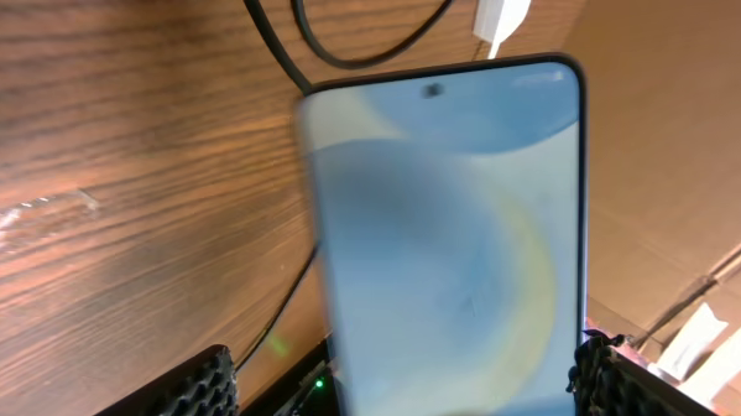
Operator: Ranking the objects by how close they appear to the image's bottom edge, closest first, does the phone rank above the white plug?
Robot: yes
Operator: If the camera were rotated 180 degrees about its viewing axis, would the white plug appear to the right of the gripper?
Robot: no
